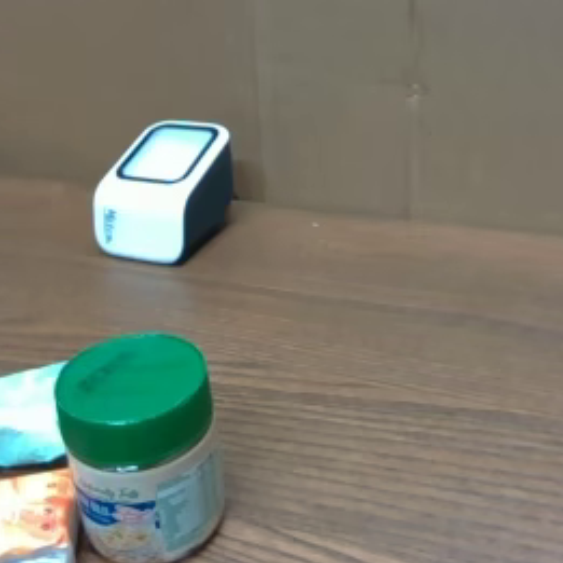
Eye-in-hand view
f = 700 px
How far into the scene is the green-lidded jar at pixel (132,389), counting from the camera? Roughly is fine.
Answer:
29 cm.
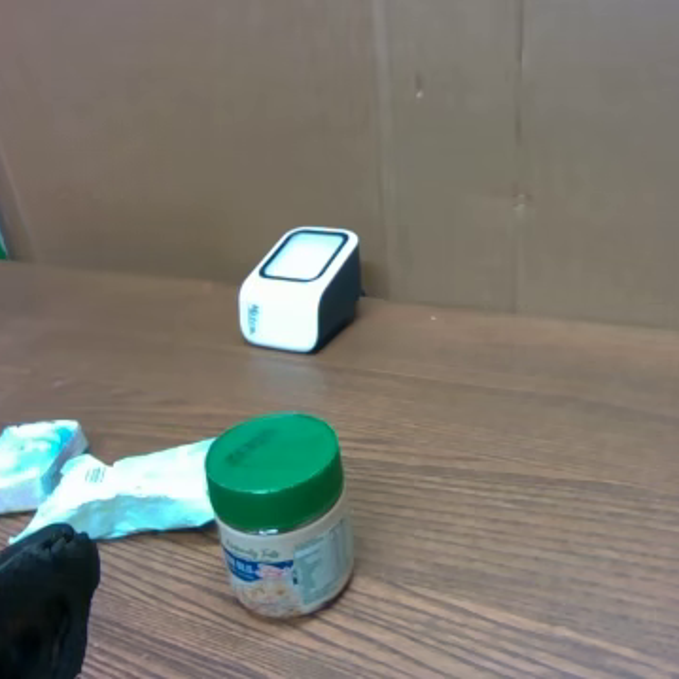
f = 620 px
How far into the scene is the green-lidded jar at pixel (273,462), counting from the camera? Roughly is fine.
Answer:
29 cm.
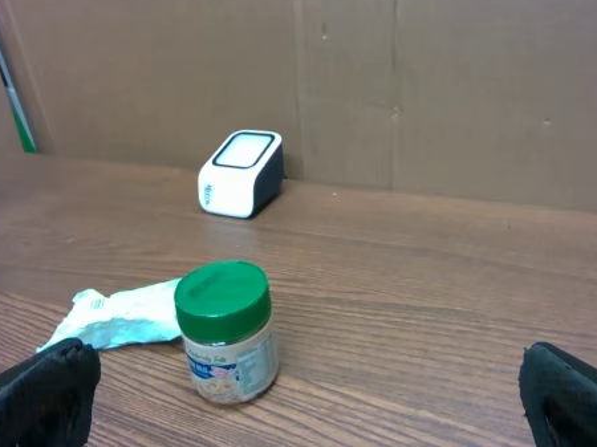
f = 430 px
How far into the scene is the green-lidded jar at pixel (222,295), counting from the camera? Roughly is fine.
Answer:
29 cm.
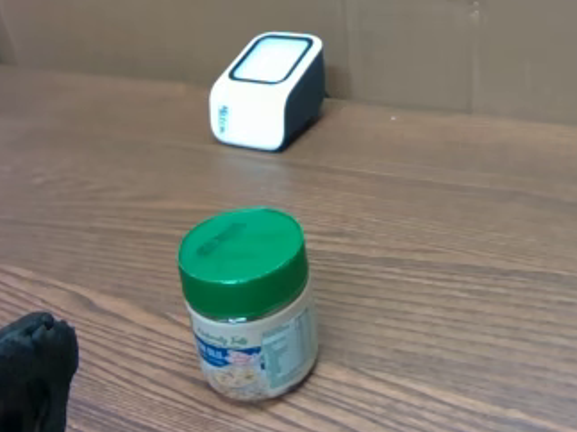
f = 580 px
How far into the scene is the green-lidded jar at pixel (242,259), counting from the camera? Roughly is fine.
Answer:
29 cm.
